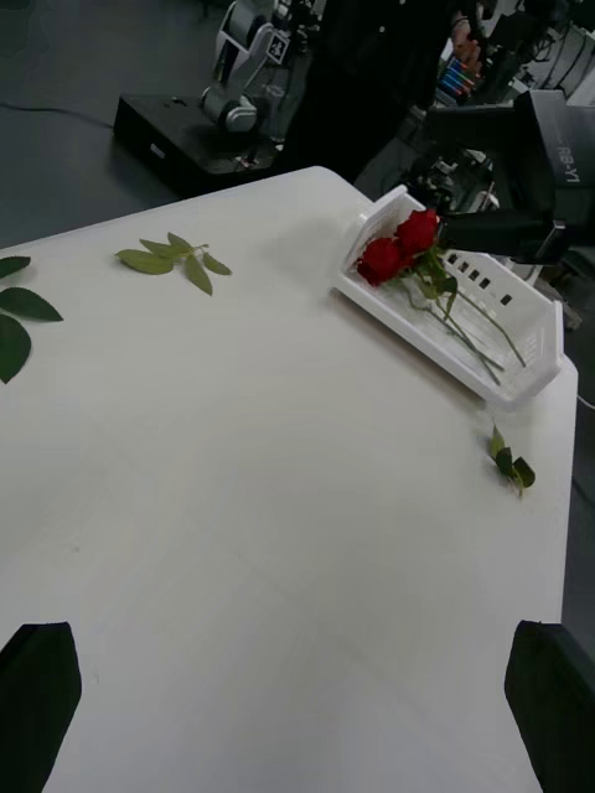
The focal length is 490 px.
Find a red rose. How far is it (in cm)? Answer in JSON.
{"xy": [420, 232], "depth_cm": 77.9}
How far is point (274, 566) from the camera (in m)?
0.424
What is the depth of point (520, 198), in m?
0.310
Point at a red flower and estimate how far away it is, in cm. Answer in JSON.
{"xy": [378, 263], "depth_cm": 78.8}
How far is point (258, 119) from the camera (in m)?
2.517
